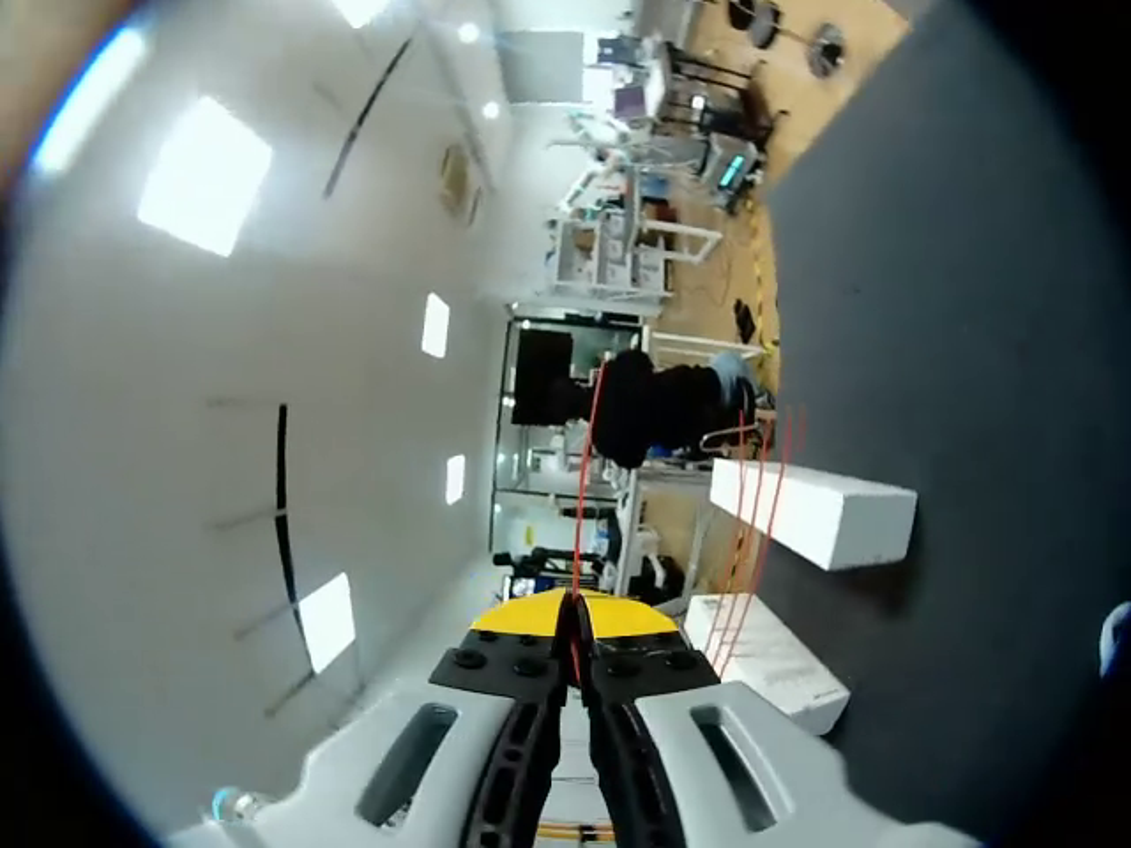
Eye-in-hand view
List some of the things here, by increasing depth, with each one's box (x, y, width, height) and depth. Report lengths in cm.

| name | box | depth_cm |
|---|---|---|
| white rectangular block | [710, 459, 207, 112] | 23.1 |
| white rectangular block | [684, 594, 166, 141] | 33.4 |
| black monitor | [511, 329, 62, 97] | 226.7 |

